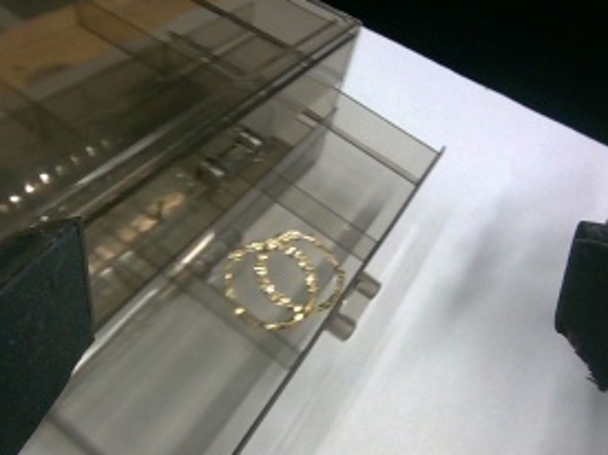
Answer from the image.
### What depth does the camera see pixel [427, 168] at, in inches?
Its depth is about 10.4 inches.

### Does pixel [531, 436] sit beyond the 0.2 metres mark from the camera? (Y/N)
Y.

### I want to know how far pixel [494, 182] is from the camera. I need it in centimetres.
Approximately 36.4 centimetres.

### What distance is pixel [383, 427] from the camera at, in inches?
It's 9.0 inches away.

